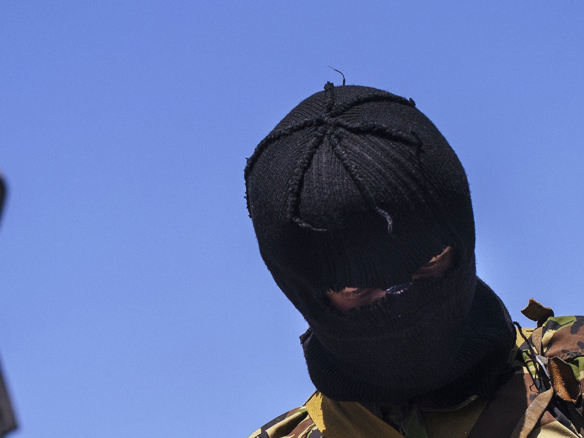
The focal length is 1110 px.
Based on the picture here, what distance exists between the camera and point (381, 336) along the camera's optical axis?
2.01 meters

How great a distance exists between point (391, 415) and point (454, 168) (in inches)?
19.4

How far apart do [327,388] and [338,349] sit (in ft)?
0.30

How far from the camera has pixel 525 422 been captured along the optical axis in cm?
199

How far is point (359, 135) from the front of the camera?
1.95 metres

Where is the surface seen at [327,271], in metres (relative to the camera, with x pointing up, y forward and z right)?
(-0.09, 1.95, 0.06)

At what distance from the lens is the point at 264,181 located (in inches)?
78.1

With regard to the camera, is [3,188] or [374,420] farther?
[3,188]

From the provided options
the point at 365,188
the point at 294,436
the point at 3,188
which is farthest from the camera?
the point at 3,188

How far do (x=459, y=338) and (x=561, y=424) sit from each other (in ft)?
0.78

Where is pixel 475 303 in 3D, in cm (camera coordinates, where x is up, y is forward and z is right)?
(-16, 215, 35)

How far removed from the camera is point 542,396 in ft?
6.59

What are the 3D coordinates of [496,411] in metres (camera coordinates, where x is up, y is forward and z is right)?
(-0.35, 2.04, 0.38)

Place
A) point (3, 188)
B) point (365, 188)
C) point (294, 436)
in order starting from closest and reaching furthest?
point (365, 188)
point (294, 436)
point (3, 188)

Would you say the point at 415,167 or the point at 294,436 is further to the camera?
the point at 294,436

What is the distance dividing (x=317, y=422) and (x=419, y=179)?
58 centimetres

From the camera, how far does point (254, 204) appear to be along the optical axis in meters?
2.00

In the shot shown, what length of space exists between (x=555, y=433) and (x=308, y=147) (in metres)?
0.68

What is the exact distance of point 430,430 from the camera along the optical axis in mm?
2054

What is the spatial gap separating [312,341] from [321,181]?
459 millimetres

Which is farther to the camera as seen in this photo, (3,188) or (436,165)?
(3,188)

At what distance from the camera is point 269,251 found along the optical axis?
1993mm

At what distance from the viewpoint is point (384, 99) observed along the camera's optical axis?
6.76 ft
